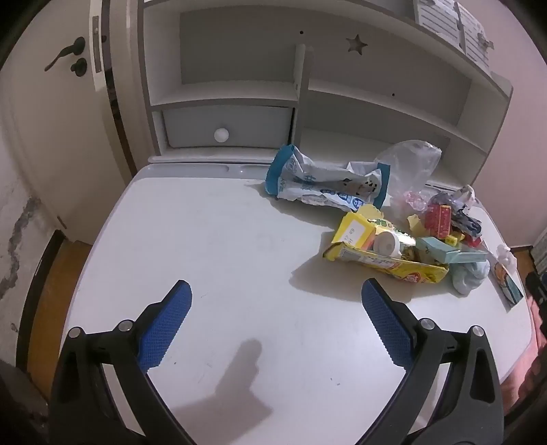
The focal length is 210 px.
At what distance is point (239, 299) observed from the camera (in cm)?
19.6

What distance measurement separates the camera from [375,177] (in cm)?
24.2

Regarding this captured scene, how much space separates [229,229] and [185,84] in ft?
1.247

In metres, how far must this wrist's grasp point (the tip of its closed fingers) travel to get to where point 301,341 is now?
0.090

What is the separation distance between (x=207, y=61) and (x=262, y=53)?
0.402ft

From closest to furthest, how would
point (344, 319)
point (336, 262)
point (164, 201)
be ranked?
point (344, 319), point (336, 262), point (164, 201)

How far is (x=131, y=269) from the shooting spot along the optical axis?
20.2 cm

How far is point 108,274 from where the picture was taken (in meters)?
0.192

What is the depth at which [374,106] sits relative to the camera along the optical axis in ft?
0.927

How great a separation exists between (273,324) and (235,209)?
156 millimetres

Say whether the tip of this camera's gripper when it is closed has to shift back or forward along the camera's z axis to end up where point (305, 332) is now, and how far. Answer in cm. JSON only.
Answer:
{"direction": "forward", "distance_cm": 4.7}

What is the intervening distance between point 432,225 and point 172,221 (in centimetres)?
34.7

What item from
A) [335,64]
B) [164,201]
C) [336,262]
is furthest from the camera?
[335,64]

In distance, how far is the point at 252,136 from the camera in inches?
14.06

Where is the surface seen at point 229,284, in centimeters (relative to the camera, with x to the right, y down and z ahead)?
(-4.6, 6.4, 20.6)

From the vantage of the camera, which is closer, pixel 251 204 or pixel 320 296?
pixel 320 296

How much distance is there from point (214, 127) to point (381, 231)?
1.053 feet

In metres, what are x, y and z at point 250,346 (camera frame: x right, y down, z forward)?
(-0.022, 0.113, 0.165)

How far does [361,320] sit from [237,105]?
358 mm

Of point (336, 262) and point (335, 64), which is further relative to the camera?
point (335, 64)

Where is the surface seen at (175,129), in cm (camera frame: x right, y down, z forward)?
(-19.0, -18.0, 34.3)

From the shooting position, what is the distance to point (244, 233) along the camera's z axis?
9.86 inches

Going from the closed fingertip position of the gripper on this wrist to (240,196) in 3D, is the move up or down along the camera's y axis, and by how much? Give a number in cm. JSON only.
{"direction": "up", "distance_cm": 7.1}

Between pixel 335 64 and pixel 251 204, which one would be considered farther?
pixel 335 64

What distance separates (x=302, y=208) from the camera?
11.23 inches

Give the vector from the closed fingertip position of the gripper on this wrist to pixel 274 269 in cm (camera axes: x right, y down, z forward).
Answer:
(0.1, 1.6, 9.0)

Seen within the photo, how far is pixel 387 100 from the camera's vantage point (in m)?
0.331
